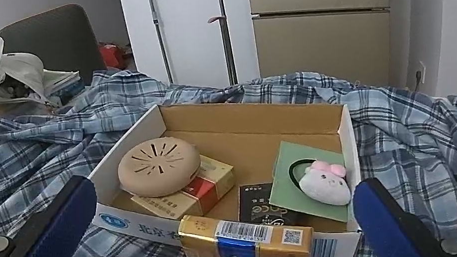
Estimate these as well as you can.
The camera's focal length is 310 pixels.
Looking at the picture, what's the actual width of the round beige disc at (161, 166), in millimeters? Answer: ~78 mm
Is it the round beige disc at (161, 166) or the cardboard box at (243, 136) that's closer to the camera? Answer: The round beige disc
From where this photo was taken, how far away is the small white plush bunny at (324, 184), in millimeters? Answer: ~226 mm
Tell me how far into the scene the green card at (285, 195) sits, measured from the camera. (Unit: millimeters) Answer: ~243 mm
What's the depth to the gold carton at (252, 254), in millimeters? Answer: ~173 mm
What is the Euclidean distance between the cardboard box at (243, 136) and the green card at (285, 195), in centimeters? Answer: ~13.6 cm
